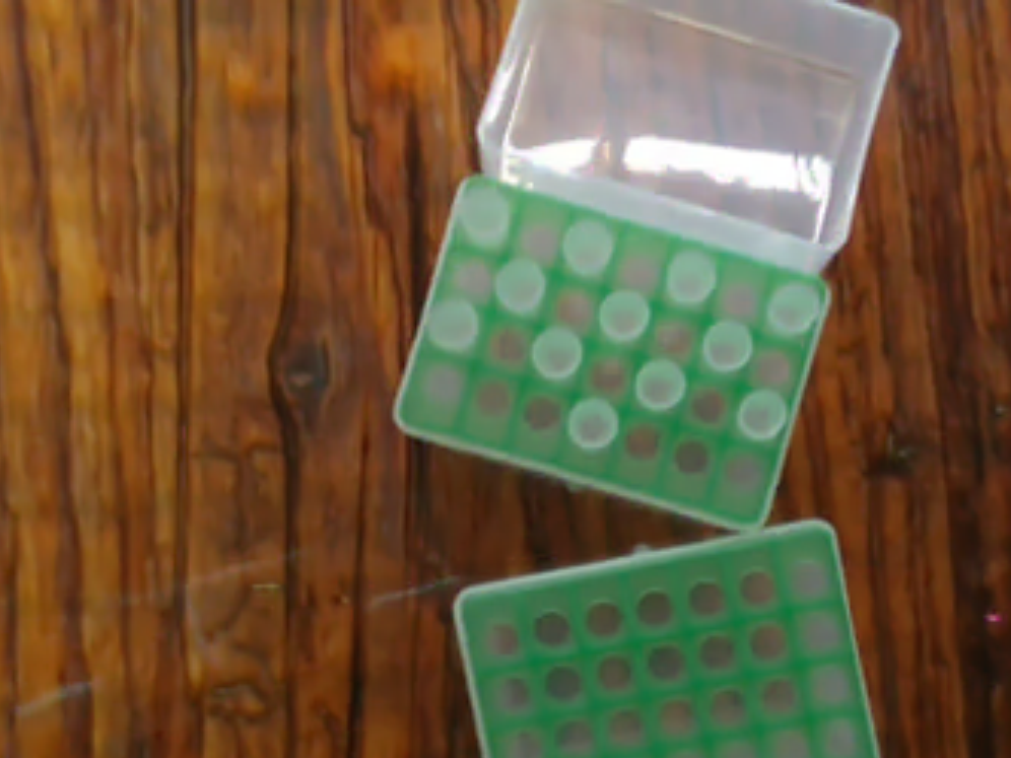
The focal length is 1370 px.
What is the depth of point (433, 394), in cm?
43.7
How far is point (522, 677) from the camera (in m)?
0.437
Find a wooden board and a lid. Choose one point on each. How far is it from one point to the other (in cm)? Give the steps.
Wooden board: pixel (62, 549), depth ≈ 56.2 cm
Lid: pixel (677, 108), depth ≈ 57.5 cm
Offset in the image plane ≈ 31.1 cm
Depth offset = 57.5 − 56.2 = 1.3 cm
Distance = √(offset in the image plane² + depth offset²) = √(31.1² + 1.3²) = 31.1 cm
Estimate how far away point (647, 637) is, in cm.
43.8
